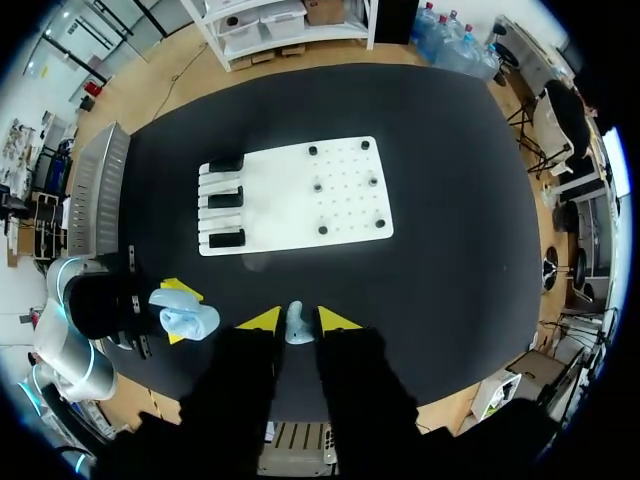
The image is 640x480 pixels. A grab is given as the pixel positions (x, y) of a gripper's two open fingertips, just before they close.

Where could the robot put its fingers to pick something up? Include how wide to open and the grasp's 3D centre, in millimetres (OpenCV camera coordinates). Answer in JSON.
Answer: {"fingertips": [[230, 179], [232, 154]], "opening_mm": 44, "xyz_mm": [-121, -107, 308]}

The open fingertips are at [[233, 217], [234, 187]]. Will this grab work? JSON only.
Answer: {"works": true}

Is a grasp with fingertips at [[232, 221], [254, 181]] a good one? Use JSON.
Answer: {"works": true}

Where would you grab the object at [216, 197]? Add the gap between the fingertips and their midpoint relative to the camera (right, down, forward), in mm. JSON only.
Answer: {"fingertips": [[231, 190], [232, 215]], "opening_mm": 41, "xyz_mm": [-115, -47, 307]}

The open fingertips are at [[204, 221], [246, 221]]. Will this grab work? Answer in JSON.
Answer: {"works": false, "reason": "misses"}

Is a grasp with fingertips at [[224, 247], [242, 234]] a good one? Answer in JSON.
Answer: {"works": false, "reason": "too_narrow"}

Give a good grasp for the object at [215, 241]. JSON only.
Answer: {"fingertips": [[231, 227], [232, 254]]}

